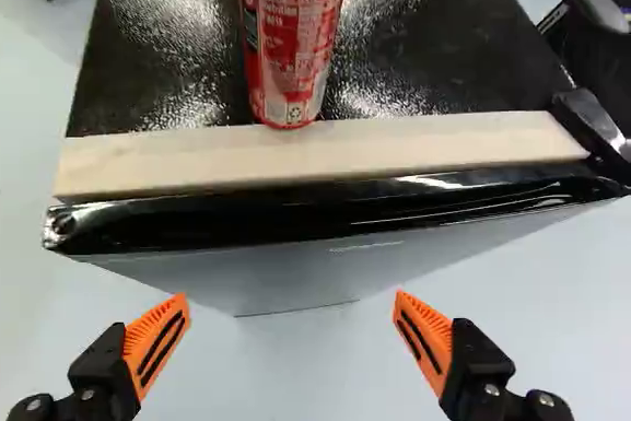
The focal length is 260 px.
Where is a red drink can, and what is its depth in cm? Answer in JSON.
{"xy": [291, 50], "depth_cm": 15.1}
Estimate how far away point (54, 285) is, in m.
0.90
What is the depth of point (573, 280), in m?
1.05
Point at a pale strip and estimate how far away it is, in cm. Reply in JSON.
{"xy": [390, 147], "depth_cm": 20.7}
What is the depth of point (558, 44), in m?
0.84
